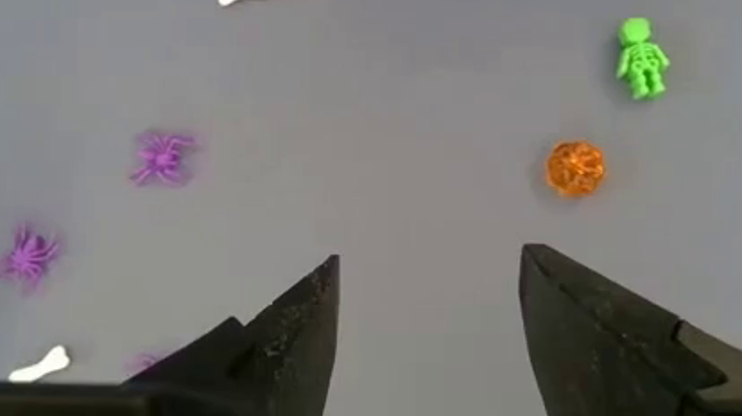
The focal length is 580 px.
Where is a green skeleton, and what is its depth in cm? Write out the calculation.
Pixel: (642, 58)
Opposite edges: (643, 18), (643, 99)
Span in pixels = 99 - 18 = 81 px
Physical span ≈ 3.5 cm
Distance = focal length · physical span / span in pixels = 580 · 3.5 / 81 = 25.1 cm
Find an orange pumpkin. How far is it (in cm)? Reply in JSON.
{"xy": [576, 167], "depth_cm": 23.7}
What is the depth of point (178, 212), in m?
0.26
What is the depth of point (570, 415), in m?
0.08
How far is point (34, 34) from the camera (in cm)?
29.1
